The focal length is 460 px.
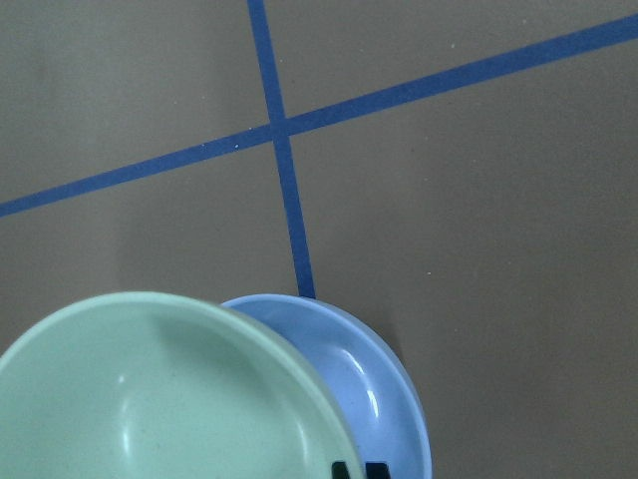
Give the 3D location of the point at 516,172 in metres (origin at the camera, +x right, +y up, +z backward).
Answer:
(0.093, 0.031, -0.215)

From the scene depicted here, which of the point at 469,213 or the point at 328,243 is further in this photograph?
the point at 328,243

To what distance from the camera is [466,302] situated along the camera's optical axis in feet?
0.74

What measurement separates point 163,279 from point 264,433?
144 millimetres

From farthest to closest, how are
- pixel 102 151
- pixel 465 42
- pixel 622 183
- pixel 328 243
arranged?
pixel 102 151 > pixel 328 243 > pixel 465 42 > pixel 622 183

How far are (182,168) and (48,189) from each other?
0.388 ft

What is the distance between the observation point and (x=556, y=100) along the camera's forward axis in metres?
0.21

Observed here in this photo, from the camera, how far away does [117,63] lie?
0.30 m

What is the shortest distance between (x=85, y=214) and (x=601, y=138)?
1.014ft

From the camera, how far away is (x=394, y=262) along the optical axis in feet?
0.78

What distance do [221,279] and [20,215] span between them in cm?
18.0

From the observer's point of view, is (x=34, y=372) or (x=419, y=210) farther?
(x=419, y=210)

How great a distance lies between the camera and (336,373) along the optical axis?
0.24m

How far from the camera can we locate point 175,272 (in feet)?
0.95

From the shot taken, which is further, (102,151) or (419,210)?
(102,151)

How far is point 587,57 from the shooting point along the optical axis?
0.664 ft

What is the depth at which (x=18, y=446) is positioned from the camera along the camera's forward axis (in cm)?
17.7

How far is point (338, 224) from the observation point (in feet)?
0.82

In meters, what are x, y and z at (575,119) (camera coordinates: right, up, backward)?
(0.115, 0.053, -0.205)

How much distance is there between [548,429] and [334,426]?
121 millimetres

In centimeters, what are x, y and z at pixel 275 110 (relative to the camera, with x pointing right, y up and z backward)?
(-2.5, 7.2, -26.0)

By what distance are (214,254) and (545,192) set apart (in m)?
0.18

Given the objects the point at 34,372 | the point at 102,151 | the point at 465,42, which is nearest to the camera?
the point at 34,372
